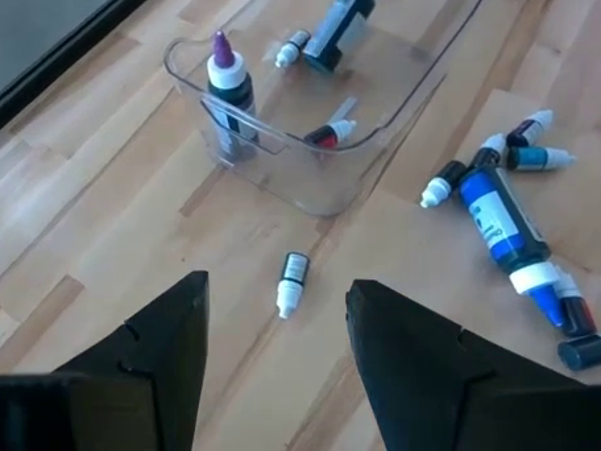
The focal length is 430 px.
**how far should the hand go to the side and up or down to be in front of the purple-capped bottle near x=229, y=87
Measure in millimetres.**
20 to the left, 39 up

**Would the gripper still be short of the large blue-labelled bottle near x=497, y=214 after advancing 100mm in the direction it points?**
yes

**How far ahead along the tool axis is the purple-capped bottle near x=229, y=87 from the TCP, in millimetres? Number only.**
214

